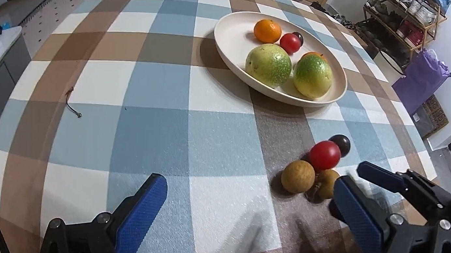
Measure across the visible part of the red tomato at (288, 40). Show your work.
Real size ≈ 3.1 cm
Opposite edges: (283, 35), (298, 50)
Apparent size = √((298 − 283)² + (50 − 35)²) = 21 px
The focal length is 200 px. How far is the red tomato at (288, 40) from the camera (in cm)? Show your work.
Distance = focal length × real size / apparent size = 200 × 3.1 / 21 = 29.5 cm
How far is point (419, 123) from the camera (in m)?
1.100
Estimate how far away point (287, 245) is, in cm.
13.5
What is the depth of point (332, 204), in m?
0.170
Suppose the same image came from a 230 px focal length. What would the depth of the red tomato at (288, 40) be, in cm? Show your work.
Distance = focal length × real size / apparent size = 230 × 3.1 / 21 = 34.0 cm
